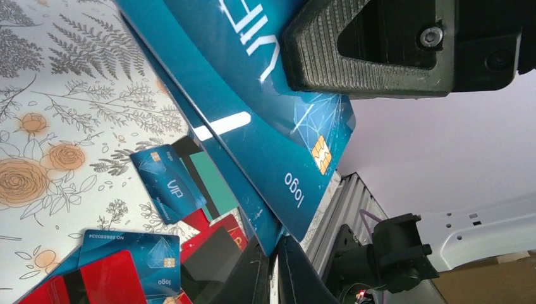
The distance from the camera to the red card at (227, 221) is 34 cm.
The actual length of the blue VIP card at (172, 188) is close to 9 cm.
